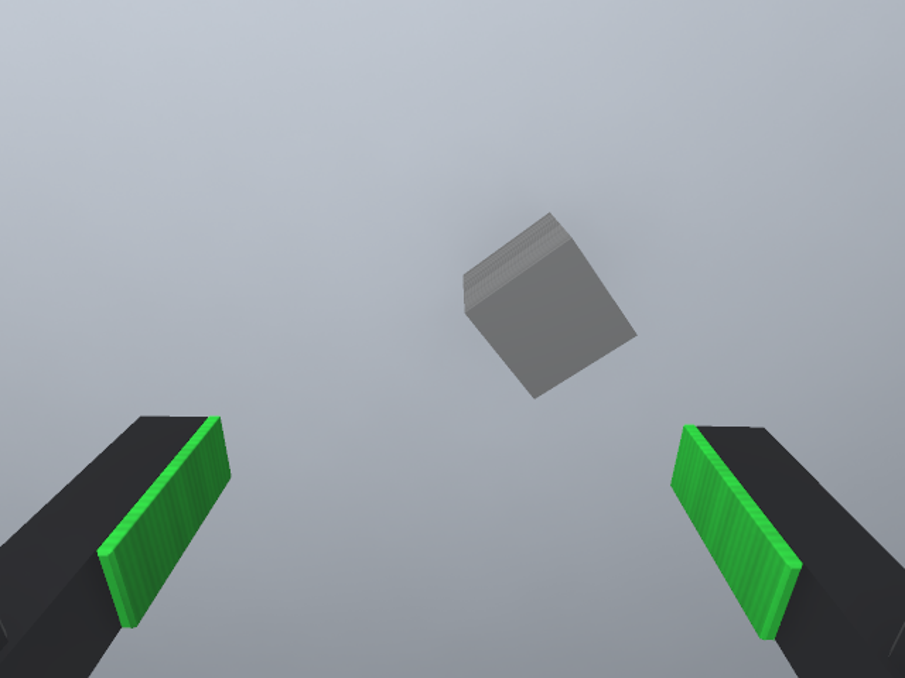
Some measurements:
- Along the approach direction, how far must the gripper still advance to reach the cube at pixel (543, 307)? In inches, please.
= 2.2
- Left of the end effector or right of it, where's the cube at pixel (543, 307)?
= right
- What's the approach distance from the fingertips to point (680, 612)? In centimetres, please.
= 9.8
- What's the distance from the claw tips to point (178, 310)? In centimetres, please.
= 13.4
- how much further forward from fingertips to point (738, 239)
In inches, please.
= 3.6
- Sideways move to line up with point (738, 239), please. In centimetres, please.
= right 9.4
